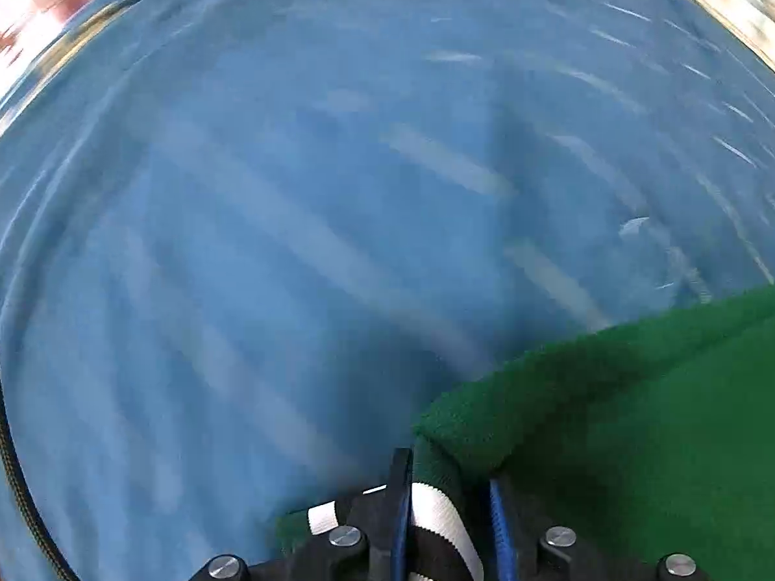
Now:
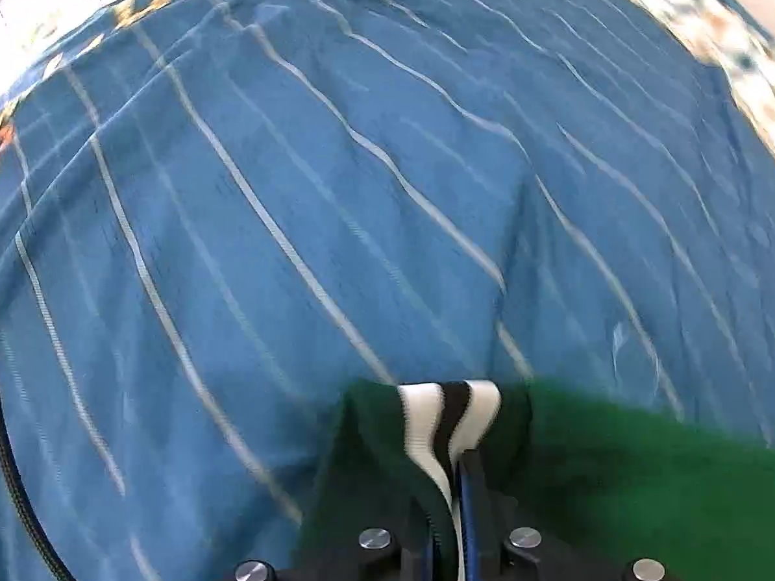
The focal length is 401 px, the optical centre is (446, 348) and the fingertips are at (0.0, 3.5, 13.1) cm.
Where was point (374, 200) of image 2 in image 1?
[356, 149]
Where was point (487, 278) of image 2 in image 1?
[488, 199]
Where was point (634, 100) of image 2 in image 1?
[587, 6]
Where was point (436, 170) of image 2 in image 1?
[410, 110]
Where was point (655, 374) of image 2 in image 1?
[667, 254]
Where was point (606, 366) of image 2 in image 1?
[623, 254]
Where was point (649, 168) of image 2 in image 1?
[620, 67]
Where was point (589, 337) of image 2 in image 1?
[603, 231]
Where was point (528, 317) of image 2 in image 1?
[542, 222]
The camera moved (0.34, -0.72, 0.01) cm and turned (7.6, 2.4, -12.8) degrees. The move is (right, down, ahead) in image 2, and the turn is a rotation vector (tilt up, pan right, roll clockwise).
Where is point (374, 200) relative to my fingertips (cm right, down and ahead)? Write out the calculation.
Same point in image 1: (356, 149)
Lens distortion: too large to triangulate
Depth by eye ≈ 14.7 cm
Right of the camera ≈ -2.8 cm
Down from the camera ≈ -5.8 cm
Offset = (right, down, depth) - fingertips = (-2.8, -5.8, 14.7) - (0.0, 3.5, 13.1) = (-2.8, -9.3, 1.6) cm
Would closing now pinch that exact spot? no
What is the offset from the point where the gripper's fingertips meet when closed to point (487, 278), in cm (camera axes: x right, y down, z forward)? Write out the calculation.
Same point in image 1: (488, 199)
Lens distortion: too large to triangulate
Depth by eye ≈ 14.7 cm
Right of the camera = (x - centre x) * depth / focal length = (487 - 446) * 14.7 / 401 = 1.5 cm
Down from the camera = (y - centre y) * depth / focal length = (278 - 348) * 14.7 / 401 = -2.6 cm
Offset = (right, down, depth) - fingertips = (1.5, -2.6, 14.7) - (0.0, 3.5, 13.1) = (1.5, -6.1, 1.6) cm
Would closing now pinch that exact spot? no
